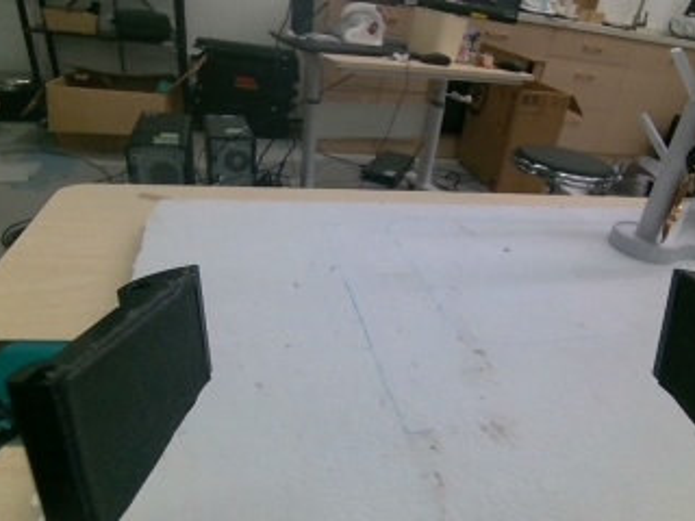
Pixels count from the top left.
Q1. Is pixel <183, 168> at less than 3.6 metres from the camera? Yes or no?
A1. Yes.

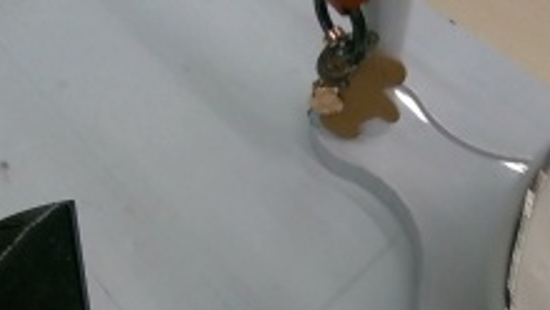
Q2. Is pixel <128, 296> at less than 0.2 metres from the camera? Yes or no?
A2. No.

